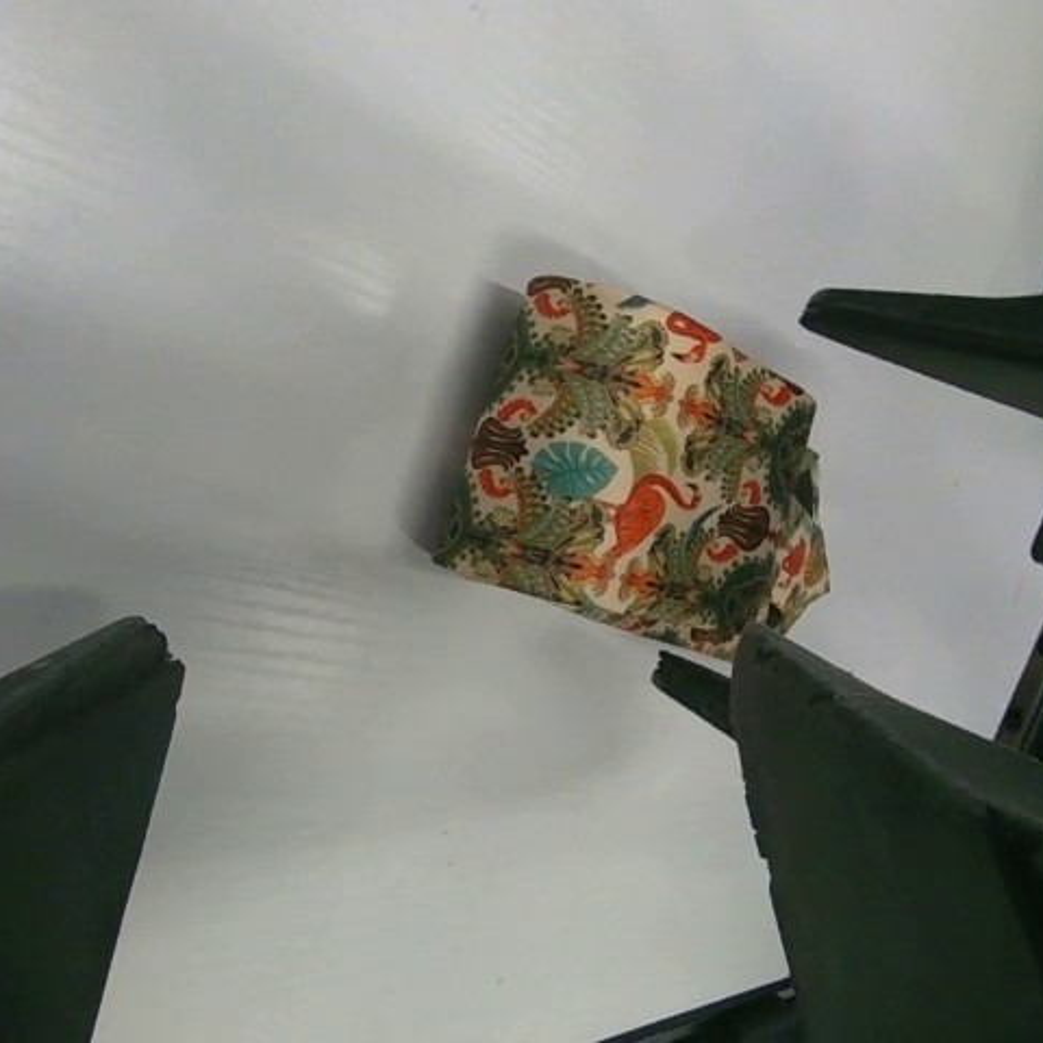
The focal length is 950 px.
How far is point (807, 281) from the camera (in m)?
0.31
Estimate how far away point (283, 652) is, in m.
0.21
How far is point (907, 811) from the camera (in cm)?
8.5
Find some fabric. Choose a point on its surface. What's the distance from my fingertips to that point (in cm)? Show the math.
Where the fingertips would meet: pixel (447, 637), depth ≈ 14.9 cm
Fabric: pixel (635, 509), depth ≈ 19.9 cm
Ahead = object depth - fingertip depth = 19.9 - 14.9 = 5.0 cm
Right of the fingertips ≈ 3.8 cm
Down from the fingertips ≈ -2.1 cm
Distance = √(ahead² + right² + down²) = √(5.0² + 3.8² + (-2.1)²) = 6.6 cm
